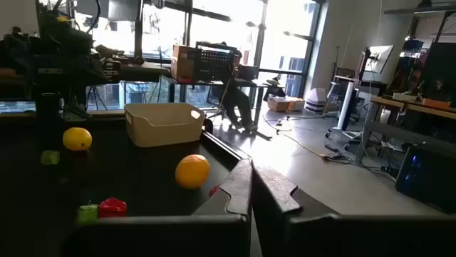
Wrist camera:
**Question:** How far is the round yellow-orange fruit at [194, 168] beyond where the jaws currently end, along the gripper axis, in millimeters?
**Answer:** 255 mm.

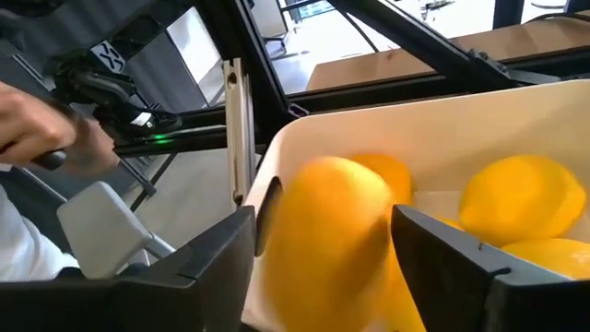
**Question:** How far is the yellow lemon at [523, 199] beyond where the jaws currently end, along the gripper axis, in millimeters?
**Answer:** 32 mm.

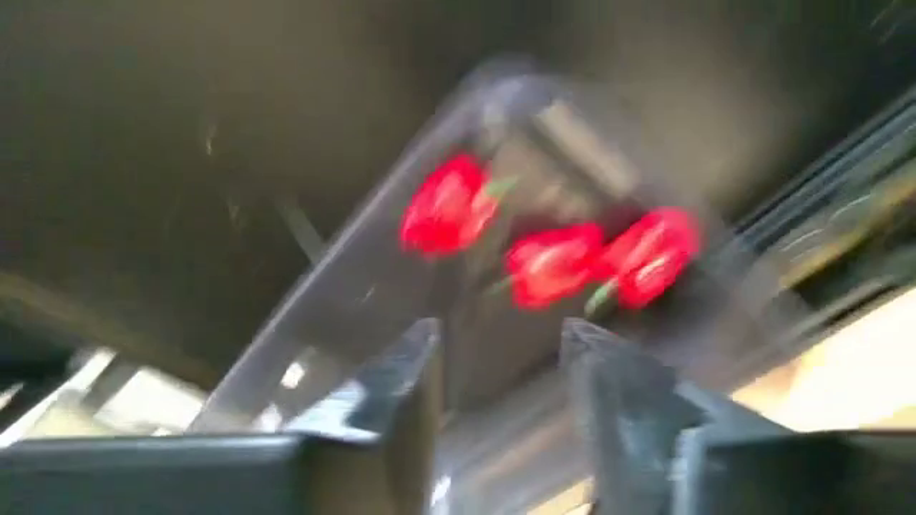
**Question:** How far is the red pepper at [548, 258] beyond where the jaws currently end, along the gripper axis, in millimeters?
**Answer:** 93 mm.

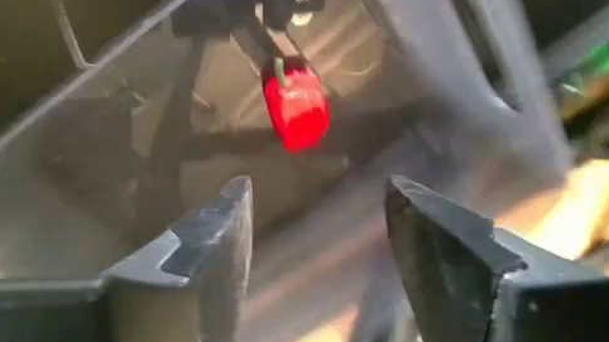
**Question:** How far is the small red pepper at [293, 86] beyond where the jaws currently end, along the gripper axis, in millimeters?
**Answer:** 71 mm.

